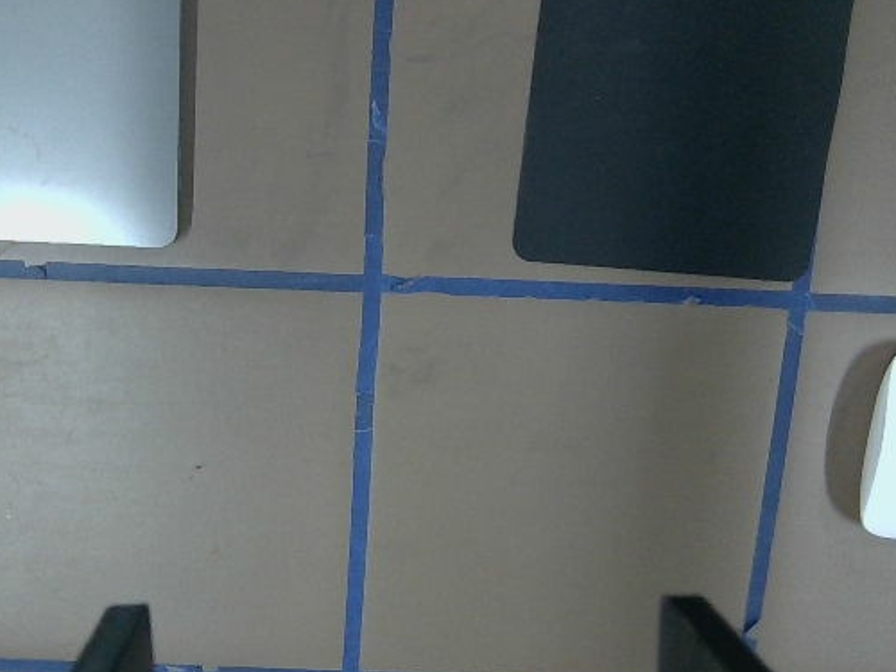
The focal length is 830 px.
Query: How should I move, left or right, to get my gripper in line with the mouse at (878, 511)? Format: JSON
Result: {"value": "right"}
Query: How much does the wrist need to advance for the fingertips to be even with the mouse? Report lengths in centimetres. Format: JSON
Result: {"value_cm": 30.6}
